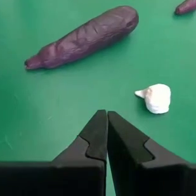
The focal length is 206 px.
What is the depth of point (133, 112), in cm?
24.1
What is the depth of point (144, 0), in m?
0.342
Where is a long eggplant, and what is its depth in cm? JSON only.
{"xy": [85, 36], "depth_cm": 24.8}
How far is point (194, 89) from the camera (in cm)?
26.6
